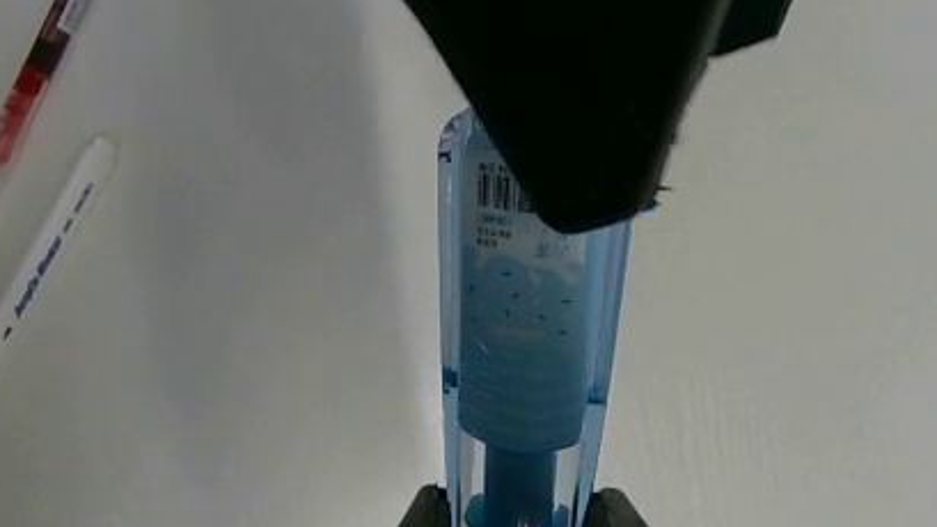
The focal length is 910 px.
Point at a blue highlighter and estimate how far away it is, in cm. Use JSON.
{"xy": [532, 294], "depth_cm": 12.4}
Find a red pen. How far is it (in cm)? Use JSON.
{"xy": [3, 134], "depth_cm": 32.5}
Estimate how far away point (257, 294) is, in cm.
34.8
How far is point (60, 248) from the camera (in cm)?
33.1
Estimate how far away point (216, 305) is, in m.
0.34
